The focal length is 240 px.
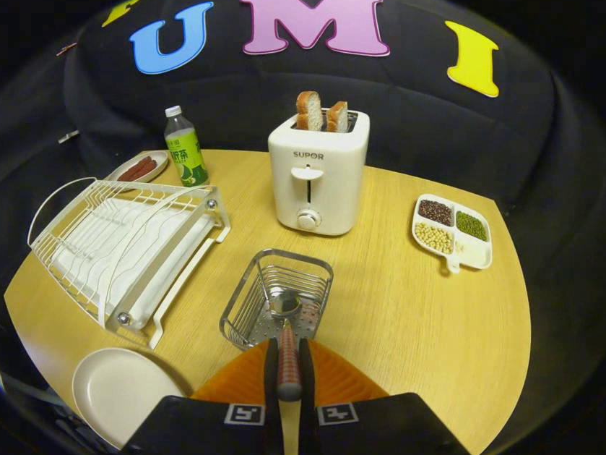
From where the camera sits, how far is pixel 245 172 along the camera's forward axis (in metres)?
0.509

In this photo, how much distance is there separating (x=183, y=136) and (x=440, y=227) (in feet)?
1.582

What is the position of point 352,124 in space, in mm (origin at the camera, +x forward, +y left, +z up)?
(316, -73, 176)

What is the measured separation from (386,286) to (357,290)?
41 millimetres

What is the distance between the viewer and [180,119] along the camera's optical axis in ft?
1.161

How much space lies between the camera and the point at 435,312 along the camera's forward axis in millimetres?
250

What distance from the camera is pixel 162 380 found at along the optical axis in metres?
0.177

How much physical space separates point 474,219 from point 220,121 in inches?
26.95

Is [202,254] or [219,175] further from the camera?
[219,175]

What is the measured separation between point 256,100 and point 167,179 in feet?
1.062

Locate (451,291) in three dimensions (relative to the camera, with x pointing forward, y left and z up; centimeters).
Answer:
(27.0, -20.7, -9.6)

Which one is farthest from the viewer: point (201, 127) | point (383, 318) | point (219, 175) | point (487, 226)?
point (201, 127)

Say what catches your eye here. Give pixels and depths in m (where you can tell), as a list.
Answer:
- counter (401, 318): 0.248 m
- plate (119, 392)
- basket (276, 298): 0.255 m
- dish rack (126, 249)
- spoon (287, 340)

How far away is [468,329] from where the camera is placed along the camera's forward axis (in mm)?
224

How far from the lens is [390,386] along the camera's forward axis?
183mm

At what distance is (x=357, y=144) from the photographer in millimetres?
256

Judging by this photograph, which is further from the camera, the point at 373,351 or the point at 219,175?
the point at 219,175

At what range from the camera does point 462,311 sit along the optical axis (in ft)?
0.804
